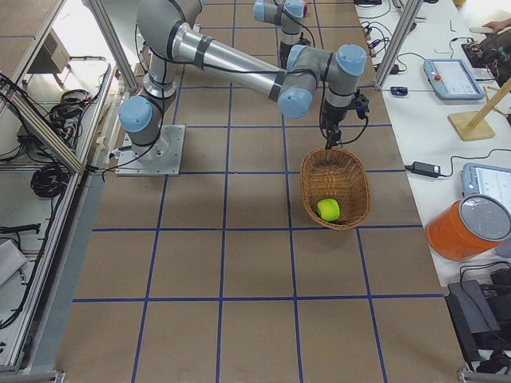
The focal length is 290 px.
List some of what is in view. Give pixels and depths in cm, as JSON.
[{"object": "green apple", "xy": [328, 209], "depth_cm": 100.0}, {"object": "small blue device", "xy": [395, 90], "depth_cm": 149.7}, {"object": "orange bucket", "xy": [464, 228], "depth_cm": 92.9}, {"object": "black power adapter", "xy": [428, 169], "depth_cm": 125.0}, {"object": "wooden stand", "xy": [472, 125], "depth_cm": 136.7}]
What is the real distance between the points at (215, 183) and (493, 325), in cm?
100.6
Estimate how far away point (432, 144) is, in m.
1.345
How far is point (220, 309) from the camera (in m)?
0.931
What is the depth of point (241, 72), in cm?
70.1
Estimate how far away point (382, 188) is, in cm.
114.5
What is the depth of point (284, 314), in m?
0.923
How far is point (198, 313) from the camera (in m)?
0.925
